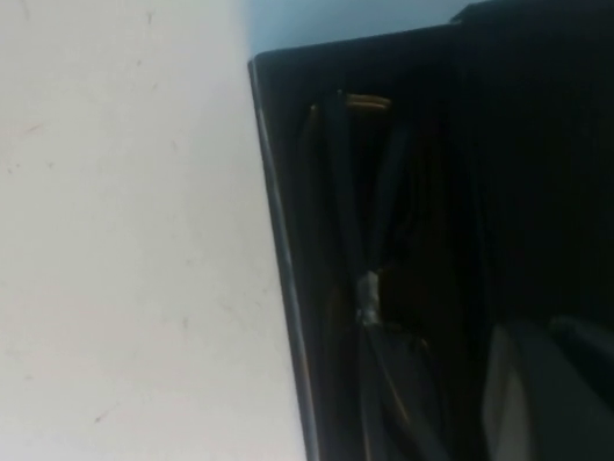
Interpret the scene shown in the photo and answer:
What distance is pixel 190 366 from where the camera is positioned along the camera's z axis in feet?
0.809

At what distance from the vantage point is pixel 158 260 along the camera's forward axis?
0.245 meters

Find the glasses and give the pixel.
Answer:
(365, 301)

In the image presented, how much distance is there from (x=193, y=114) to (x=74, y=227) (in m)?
0.057

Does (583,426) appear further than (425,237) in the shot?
No

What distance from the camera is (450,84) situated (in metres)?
0.234

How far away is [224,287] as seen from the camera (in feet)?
0.808

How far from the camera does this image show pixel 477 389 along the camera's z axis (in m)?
0.240

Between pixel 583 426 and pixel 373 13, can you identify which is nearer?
pixel 583 426

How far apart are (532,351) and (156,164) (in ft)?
0.564

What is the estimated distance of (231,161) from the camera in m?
0.245

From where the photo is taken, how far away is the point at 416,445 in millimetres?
229

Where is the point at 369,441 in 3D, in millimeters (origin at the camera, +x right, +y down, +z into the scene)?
(20, 68, 227)

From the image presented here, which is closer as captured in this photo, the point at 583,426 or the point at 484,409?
the point at 583,426

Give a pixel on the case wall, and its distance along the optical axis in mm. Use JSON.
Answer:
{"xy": [281, 243], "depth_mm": 233}

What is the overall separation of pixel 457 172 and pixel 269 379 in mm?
96

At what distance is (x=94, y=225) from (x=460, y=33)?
0.456 feet

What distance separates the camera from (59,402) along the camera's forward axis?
244 mm

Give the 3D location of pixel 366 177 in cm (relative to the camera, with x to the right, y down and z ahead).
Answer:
(1.9, -1.7, 22.7)
